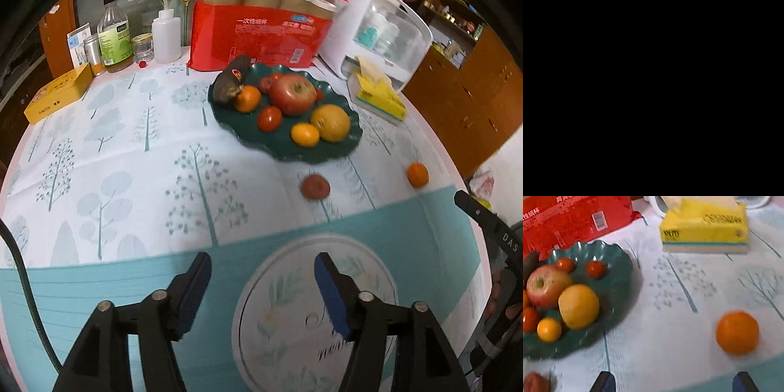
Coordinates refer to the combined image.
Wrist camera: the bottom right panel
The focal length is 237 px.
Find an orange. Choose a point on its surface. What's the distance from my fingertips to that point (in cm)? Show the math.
Where the fingertips would meet: pixel (675, 379), depth ≈ 12.9 cm
Orange: pixel (737, 332), depth ≈ 21.9 cm
Ahead = object depth - fingertip depth = 21.9 - 12.9 = 9.0 cm
Right of the fingertips ≈ 5.9 cm
Down from the fingertips ≈ -1.9 cm
Straight-line distance = √(ahead² + right² + down²) = √(9.0² + 5.9² + (-1.9)²) = 10.9 cm
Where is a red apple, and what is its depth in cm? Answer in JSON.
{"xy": [548, 283], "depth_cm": 27.9}
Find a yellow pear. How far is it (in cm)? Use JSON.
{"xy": [578, 306], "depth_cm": 26.2}
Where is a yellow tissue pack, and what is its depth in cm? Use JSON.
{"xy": [704, 226], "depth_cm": 32.5}
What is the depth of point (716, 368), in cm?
23.2
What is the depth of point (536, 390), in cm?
21.7
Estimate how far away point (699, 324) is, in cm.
27.2
